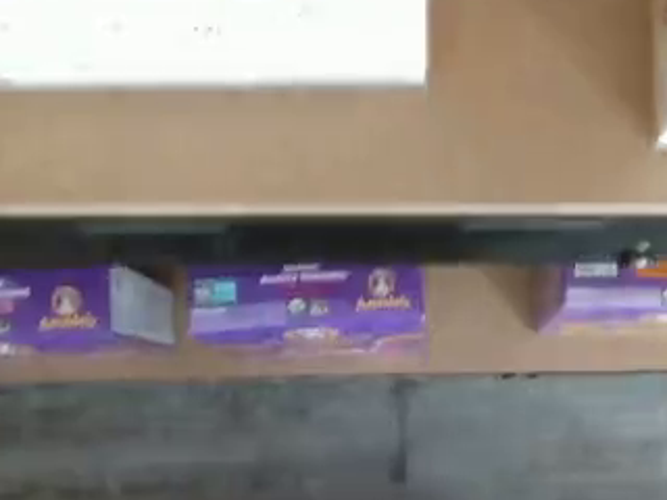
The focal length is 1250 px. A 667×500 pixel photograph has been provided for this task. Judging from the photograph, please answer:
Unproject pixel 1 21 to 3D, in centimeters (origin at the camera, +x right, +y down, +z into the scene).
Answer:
(-6.3, -4.4, 25.2)

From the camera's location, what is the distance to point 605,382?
39.37 inches

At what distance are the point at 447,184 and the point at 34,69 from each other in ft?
0.310

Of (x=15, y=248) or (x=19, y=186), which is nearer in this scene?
(x=19, y=186)

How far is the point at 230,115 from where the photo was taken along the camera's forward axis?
30.0 cm

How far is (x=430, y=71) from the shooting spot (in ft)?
0.973

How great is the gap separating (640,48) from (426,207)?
64mm

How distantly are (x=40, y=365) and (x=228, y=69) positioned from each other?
737 millimetres

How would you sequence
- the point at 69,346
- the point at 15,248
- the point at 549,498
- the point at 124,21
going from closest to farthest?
the point at 124,21, the point at 15,248, the point at 69,346, the point at 549,498

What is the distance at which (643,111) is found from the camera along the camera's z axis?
29.1 cm

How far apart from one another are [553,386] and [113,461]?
0.356m

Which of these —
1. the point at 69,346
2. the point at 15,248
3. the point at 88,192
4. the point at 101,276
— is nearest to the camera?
the point at 88,192

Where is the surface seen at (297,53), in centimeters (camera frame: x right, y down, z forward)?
(-0.8, -4.2, 27.1)

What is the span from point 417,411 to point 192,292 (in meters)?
0.313

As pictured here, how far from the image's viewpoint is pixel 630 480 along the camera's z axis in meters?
0.985

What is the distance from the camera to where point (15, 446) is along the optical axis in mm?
1035

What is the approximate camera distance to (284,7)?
0.241m

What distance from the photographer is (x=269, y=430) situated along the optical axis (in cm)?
101.9

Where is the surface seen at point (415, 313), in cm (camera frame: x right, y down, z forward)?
(4.9, 3.8, 75.1)

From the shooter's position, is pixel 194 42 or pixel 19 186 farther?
pixel 19 186

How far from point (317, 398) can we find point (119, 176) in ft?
2.406

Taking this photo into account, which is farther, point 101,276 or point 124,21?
point 101,276

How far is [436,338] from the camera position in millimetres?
953
